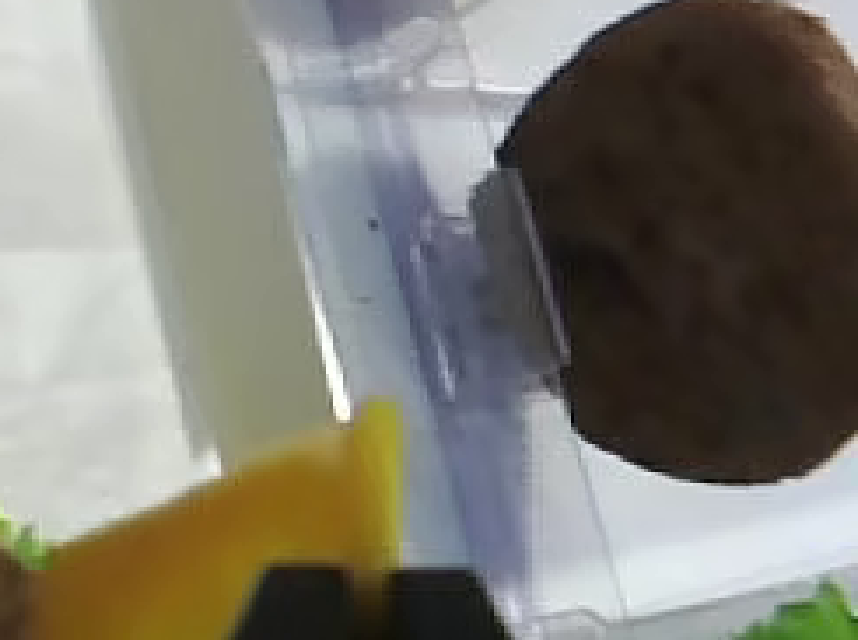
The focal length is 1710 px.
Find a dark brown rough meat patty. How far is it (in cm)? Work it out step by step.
Pixel: (740, 218)
Endpoints: (671, 5), (801, 470)
Span in pixels = √((801 − 671)² + (470 − 5)²) = 483 px
Real span ≈ 8.7 cm
Distance from the camera = focal length × real span ÷ span in pixels = 1710 × 8.7 ÷ 483 = 30.8 cm
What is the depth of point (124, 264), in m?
0.29
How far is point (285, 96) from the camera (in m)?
0.34
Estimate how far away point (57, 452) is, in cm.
26.7
